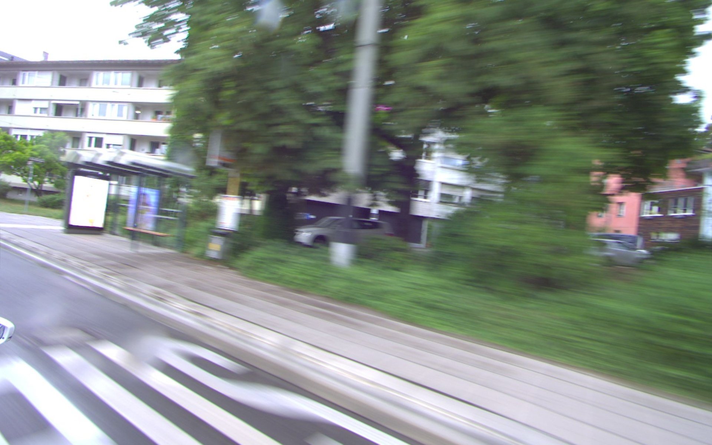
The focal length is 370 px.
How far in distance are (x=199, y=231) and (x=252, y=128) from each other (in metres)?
5.23

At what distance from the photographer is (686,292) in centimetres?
463

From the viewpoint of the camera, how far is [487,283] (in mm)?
7032

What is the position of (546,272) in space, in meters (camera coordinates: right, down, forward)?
(3.20, 0.66, 6.22)

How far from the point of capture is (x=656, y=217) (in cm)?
4070

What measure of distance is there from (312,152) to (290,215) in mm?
3292

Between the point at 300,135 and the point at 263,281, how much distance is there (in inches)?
130

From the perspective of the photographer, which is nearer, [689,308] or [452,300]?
[689,308]

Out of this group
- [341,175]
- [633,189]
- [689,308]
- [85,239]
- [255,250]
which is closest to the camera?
[689,308]

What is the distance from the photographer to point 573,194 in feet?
19.9

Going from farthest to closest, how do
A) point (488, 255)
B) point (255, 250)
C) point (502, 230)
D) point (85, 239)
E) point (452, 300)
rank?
point (85, 239) → point (255, 250) → point (502, 230) → point (488, 255) → point (452, 300)

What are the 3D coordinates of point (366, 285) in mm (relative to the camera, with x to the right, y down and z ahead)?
(178, 1029, 7400)

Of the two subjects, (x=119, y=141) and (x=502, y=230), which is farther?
(x=119, y=141)

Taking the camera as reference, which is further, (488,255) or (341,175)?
(341,175)

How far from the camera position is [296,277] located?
7.93m

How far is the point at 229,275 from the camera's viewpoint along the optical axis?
8483mm

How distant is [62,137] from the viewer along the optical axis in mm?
29921

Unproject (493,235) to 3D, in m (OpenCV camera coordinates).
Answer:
(2.42, 0.05, 6.51)

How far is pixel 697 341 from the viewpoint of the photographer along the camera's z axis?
449 centimetres

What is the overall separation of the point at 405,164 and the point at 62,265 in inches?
404

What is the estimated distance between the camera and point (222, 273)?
8.55 metres

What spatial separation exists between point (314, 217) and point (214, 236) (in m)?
16.3

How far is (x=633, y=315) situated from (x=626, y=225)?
159 ft
